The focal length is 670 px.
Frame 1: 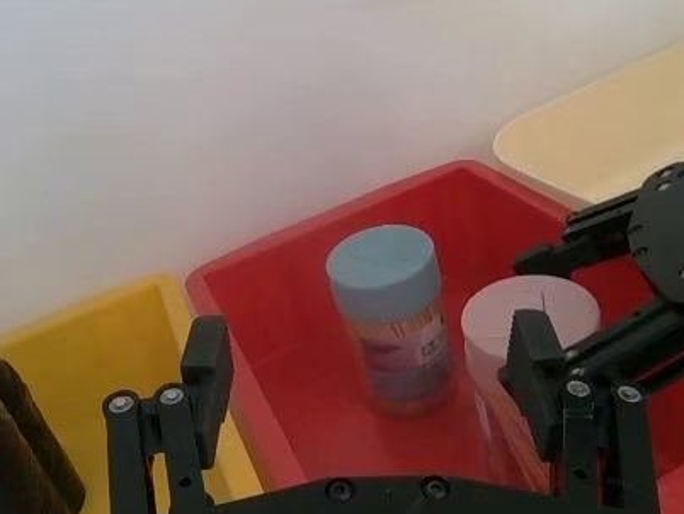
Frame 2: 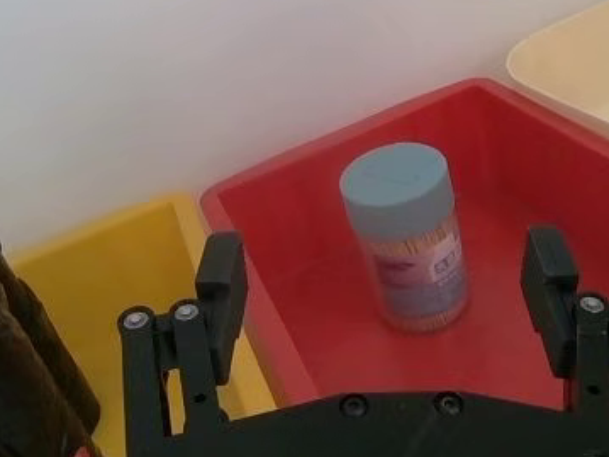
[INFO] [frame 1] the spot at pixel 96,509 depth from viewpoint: 30.8 centimetres
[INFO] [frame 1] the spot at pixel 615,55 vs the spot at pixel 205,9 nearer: The spot at pixel 205,9
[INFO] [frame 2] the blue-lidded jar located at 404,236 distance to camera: 29.7 centimetres
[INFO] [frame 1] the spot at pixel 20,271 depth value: 35.1 centimetres
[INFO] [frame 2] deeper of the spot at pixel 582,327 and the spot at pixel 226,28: The spot at pixel 226,28
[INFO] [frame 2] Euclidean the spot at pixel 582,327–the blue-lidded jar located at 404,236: 15.9 centimetres
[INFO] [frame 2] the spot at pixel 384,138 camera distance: 38.0 centimetres
